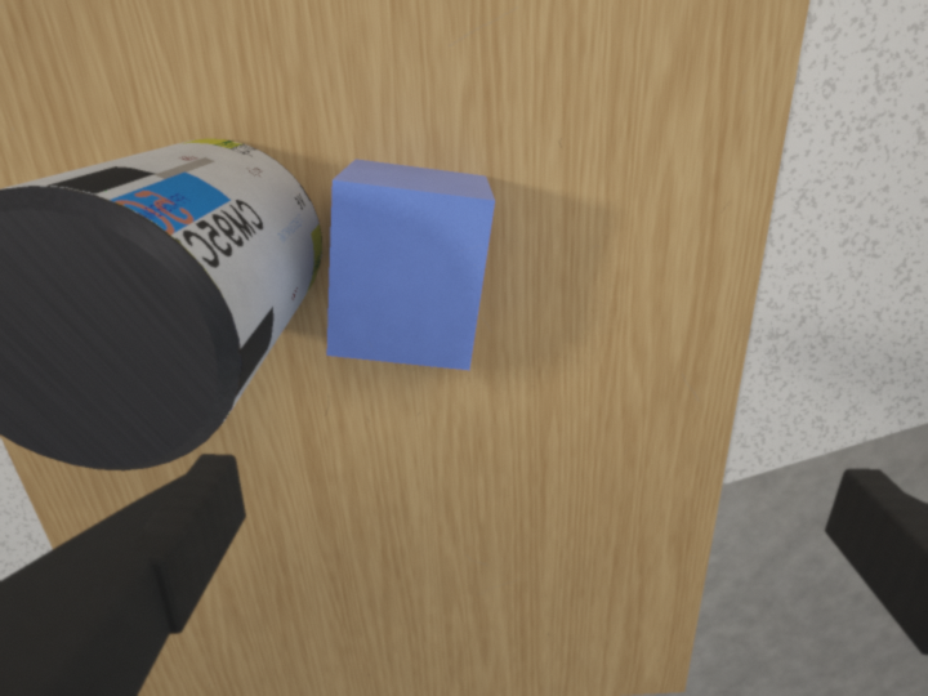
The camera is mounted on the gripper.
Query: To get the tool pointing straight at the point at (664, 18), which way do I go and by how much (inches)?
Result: 2.2 right, 3.3 up
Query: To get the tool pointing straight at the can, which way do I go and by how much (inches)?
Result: 3.3 left, 0.7 up
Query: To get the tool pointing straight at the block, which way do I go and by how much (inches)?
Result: 1.3 left, 0.3 up
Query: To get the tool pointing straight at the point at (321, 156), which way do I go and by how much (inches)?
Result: 2.8 left, 1.5 up
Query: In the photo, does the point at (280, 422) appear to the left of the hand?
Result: Yes
